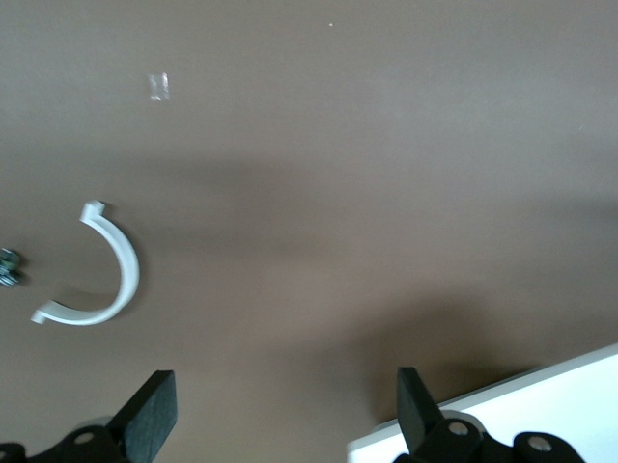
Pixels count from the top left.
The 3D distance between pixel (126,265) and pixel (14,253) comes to 6.3 in.
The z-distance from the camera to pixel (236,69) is 17.1 in.
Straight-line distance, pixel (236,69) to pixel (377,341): 15.8 in.
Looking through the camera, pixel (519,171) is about 18.2 in away.
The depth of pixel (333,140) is 18.0 in.
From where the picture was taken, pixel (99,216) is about 18.9 in away.
